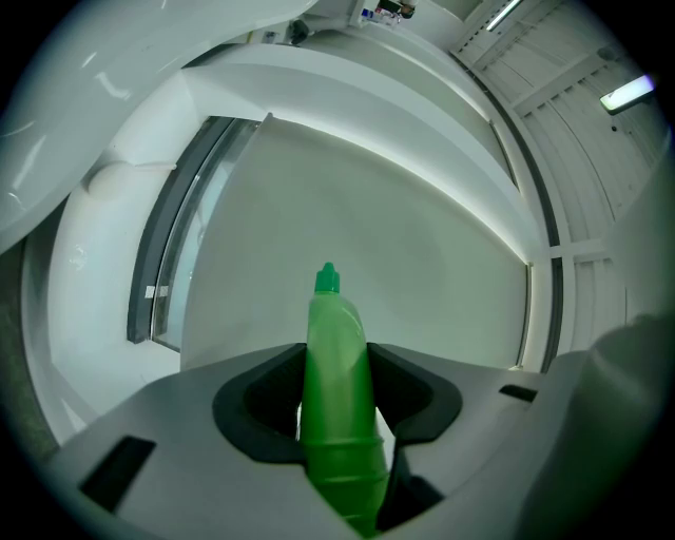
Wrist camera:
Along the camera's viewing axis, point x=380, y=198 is 12.6 inches out.
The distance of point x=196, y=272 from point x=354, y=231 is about 11.6 inches.
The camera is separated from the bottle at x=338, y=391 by 2.9 inches.
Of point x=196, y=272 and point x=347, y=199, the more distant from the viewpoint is point x=347, y=199.
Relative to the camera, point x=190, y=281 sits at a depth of 8.5 inches.
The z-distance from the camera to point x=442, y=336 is 12.4 inches.
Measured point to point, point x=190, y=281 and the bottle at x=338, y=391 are 11.6 inches apart.
